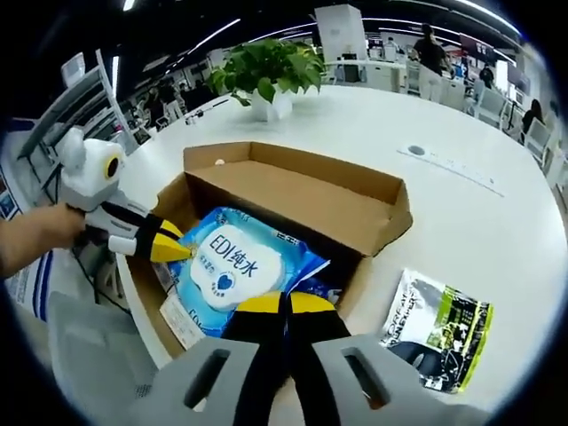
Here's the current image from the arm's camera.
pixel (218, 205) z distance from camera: 245 millimetres
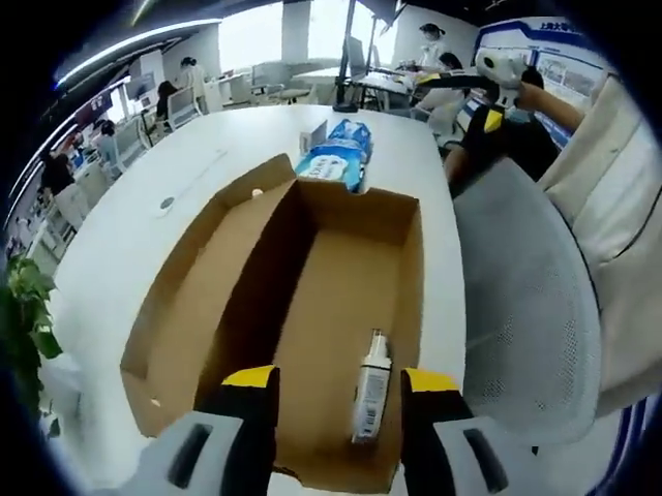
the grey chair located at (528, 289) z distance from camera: 211 millimetres
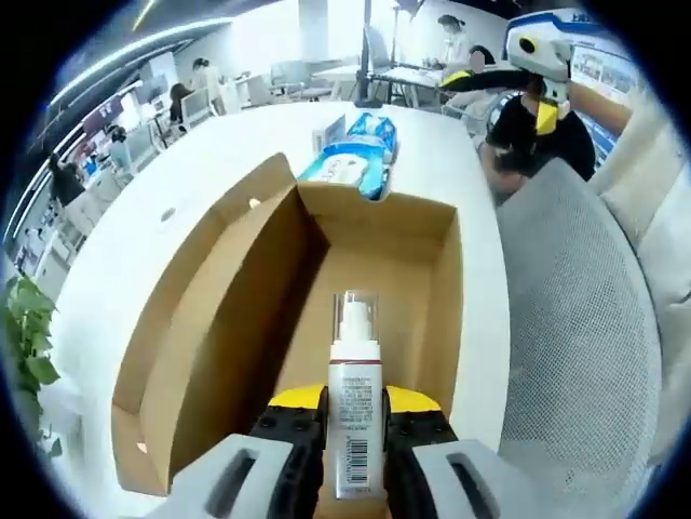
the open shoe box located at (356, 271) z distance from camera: 252 millimetres
